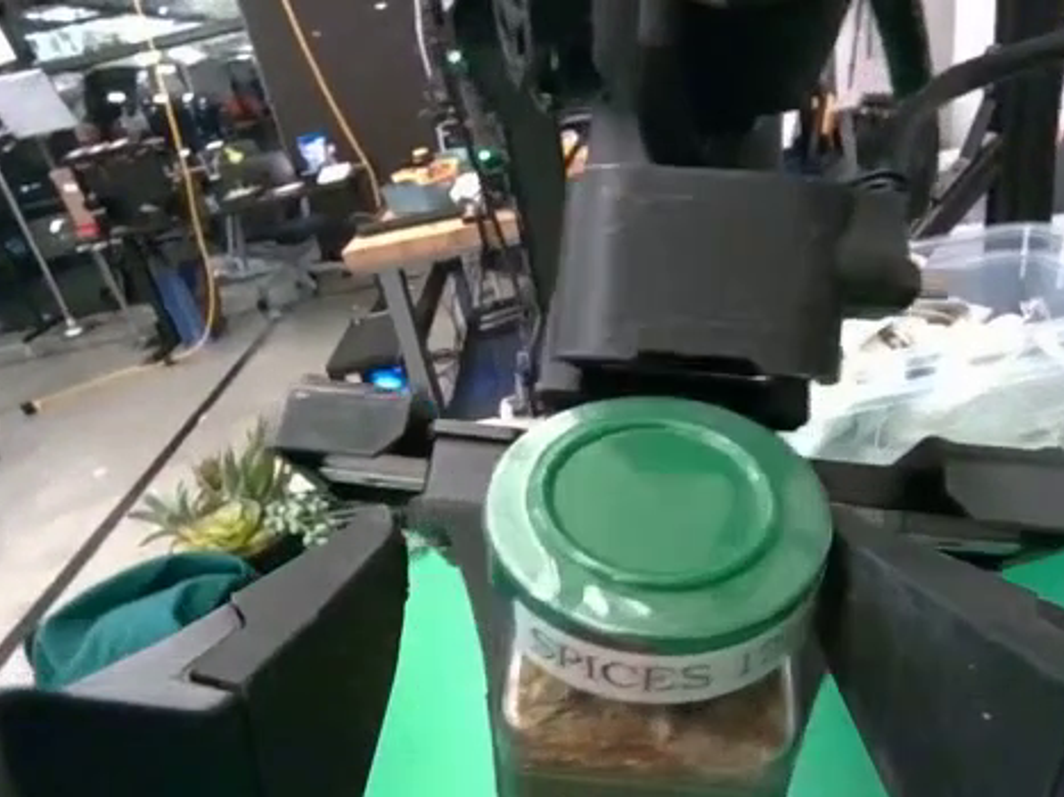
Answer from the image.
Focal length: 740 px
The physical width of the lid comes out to 4.4 cm.
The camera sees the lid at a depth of 9.6 cm.
